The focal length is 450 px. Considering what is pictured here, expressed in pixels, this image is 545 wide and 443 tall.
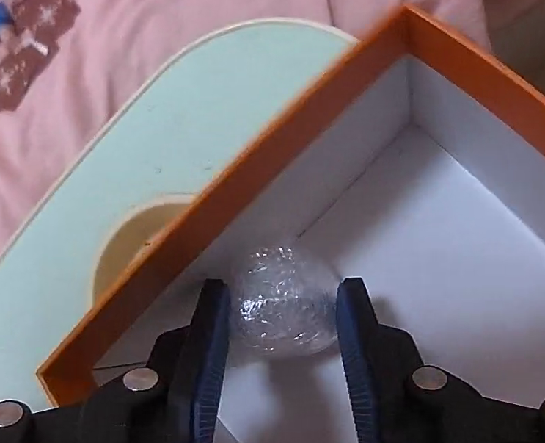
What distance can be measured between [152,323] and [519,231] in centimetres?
13.0

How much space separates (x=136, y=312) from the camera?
0.128 meters

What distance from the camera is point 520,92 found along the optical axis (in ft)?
0.333

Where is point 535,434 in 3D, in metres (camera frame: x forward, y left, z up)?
(0.066, -0.047, -0.040)

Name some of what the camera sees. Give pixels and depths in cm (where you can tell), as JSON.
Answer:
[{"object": "orange box", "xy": [503, 89], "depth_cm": 10.7}, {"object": "clear crinkly ball", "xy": [283, 309]}]

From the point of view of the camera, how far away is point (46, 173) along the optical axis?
313mm

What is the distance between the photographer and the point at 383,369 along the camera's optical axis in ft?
0.284

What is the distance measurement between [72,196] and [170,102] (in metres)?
0.068

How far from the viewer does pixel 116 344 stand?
0.428 ft

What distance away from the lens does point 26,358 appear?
0.196 metres

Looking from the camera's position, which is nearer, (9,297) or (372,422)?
(372,422)

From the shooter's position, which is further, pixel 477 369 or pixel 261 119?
pixel 261 119

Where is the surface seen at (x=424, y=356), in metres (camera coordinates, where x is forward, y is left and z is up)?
(0.148, -0.053, -0.048)

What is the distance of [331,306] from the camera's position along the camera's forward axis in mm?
126

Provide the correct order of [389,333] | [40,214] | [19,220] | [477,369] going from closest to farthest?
[389,333], [477,369], [40,214], [19,220]

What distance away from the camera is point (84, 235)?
205 mm

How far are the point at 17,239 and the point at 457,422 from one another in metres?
0.224

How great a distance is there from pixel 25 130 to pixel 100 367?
0.928 ft
